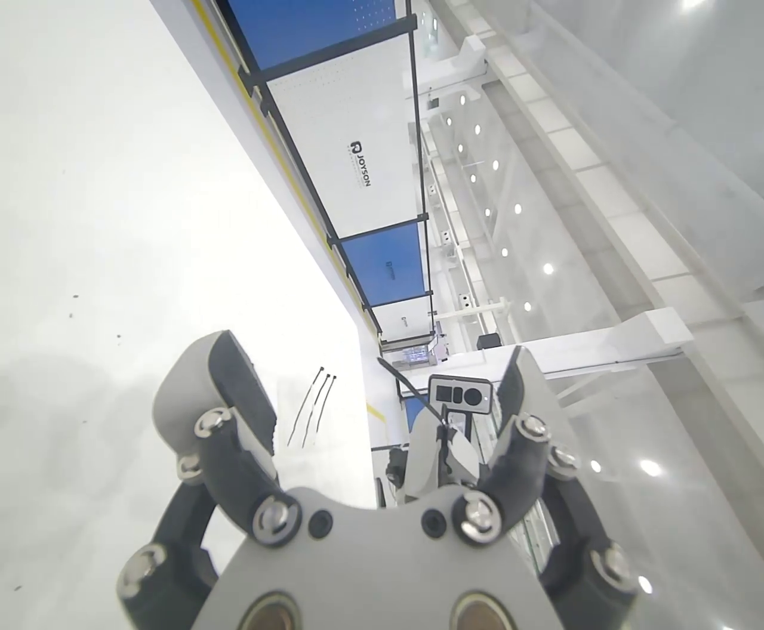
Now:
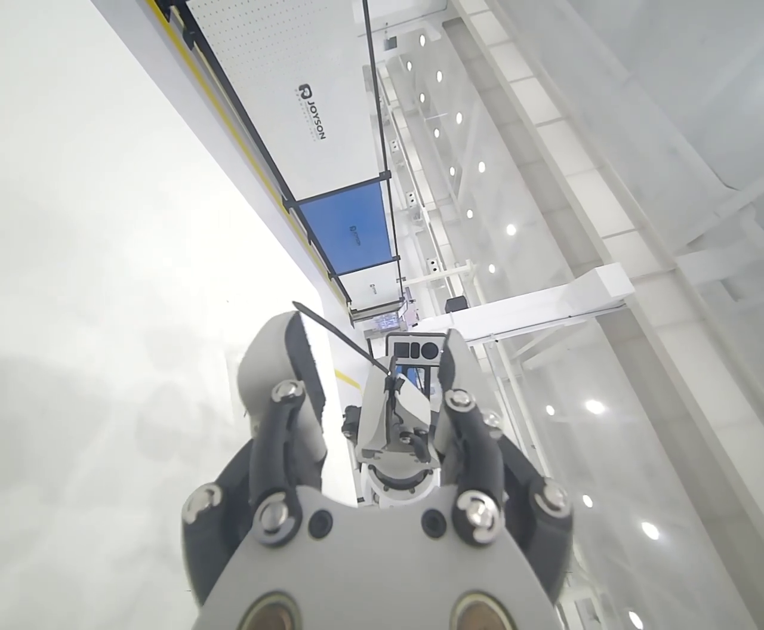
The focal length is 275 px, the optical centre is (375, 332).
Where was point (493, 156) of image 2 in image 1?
[530, 199]
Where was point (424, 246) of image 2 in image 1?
[457, 281]
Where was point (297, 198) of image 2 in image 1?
[340, 236]
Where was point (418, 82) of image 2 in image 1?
[457, 134]
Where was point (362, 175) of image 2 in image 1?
[401, 216]
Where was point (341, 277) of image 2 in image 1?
[374, 308]
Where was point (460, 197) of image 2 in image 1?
[495, 236]
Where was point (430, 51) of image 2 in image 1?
[469, 108]
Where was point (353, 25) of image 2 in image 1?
[402, 91]
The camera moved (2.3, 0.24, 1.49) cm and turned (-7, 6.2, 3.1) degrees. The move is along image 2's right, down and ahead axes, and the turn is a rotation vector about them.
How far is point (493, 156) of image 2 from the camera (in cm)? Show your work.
Match in image 1: (530, 199)
Lens distortion: small
With the camera's turn undone = (530, 199) rotated by (7, -6.2, -3.1) degrees = (494, 156)
Disparity in x = 494 − 493 = 1 px, too small to triangulate
Estimated depth ≈ 397.4 cm
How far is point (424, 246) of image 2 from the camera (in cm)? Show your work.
Match in image 1: (457, 281)
Lens distortion: small
With the camera's turn undone = (457, 281) rotated by (7, -6.2, -3.1) degrees = (424, 243)
Disparity in y = 243 − 246 = -3 px, too small to triangulate
Estimated depth ≈ 507.2 cm
